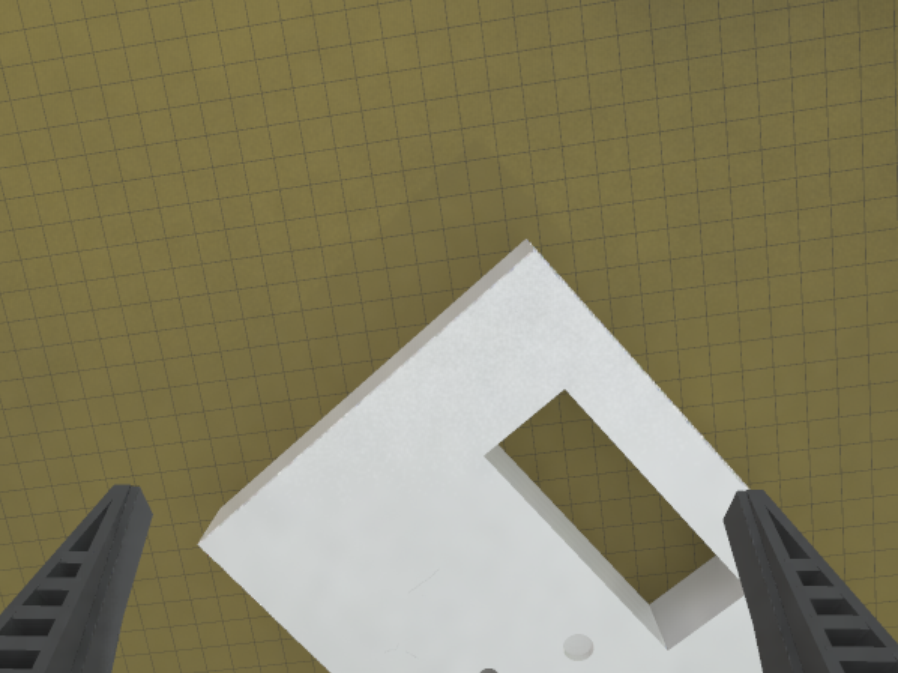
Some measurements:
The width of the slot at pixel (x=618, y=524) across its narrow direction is 1.3 inches.
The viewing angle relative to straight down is 14°.
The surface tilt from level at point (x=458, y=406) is 0°.
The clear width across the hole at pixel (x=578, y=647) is 0.4 inches.
